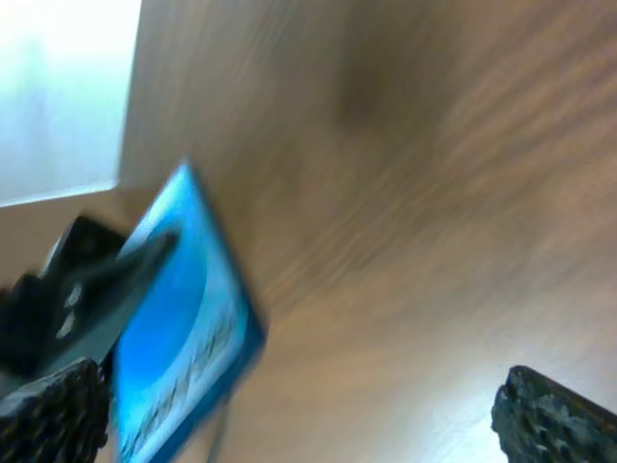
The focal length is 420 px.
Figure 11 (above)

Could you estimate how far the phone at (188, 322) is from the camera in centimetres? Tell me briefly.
15.4 cm, roughly.
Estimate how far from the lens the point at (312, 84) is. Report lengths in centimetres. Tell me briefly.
Looks like 28.5 cm.
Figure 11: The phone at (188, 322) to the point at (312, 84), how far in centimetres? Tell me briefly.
Straight line: 19.4 cm.
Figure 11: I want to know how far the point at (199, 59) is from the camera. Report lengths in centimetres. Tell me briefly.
Roughly 42.6 cm from the viewpoint.
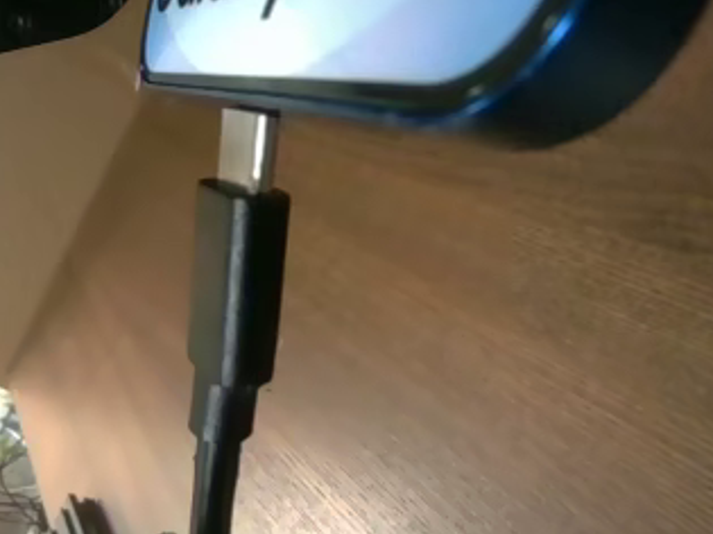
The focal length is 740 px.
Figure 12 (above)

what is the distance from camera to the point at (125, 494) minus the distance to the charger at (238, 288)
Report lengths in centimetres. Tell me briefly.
Around 41.8 cm deeper.
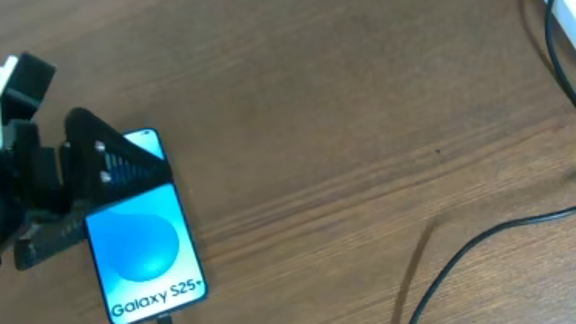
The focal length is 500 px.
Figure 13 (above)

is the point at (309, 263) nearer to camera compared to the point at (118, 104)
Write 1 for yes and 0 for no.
1
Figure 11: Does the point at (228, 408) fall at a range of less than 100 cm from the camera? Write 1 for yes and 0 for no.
1
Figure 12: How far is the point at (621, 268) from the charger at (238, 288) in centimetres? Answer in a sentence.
I'd say 24.8 cm.
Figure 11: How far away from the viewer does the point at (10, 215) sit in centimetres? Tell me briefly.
Close to 81.6 cm.
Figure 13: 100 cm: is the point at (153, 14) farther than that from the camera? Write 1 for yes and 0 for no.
0
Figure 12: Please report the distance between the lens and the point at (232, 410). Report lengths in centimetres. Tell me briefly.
Roughly 8.6 cm.
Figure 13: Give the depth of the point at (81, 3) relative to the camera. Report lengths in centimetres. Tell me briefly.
About 53.4 cm.
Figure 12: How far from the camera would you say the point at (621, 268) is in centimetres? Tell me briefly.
Roughly 30.3 cm from the viewpoint.
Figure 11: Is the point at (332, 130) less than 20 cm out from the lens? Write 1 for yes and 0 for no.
0
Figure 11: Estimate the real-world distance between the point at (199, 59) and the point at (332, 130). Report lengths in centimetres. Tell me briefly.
About 22.4 cm apart.
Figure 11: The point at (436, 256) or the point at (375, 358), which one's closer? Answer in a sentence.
The point at (436, 256) is closest.
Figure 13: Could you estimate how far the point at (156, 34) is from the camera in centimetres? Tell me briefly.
About 49.9 cm.
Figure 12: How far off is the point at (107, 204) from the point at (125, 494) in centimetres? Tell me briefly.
~36.4 cm
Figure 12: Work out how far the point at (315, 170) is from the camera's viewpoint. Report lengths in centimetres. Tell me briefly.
Looks like 48.7 cm.
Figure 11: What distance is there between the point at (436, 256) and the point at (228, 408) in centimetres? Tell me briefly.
Best guess: 45.6 cm.
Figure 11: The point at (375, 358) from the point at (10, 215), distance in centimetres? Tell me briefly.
roughly 83.6 cm
